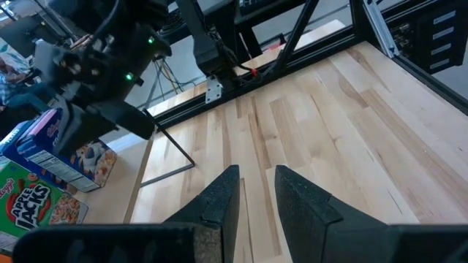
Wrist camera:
The green cereal box seen at (38, 205) is out of line with the gripper, and to fix that it must be moved in the image to the right.
The correct sideways move for the gripper to line up with the blue cereal box seen at (83, 170) is to the left.
The vertical direction in the image that takes the gripper toward the green cereal box seen at (38, 205) is down.
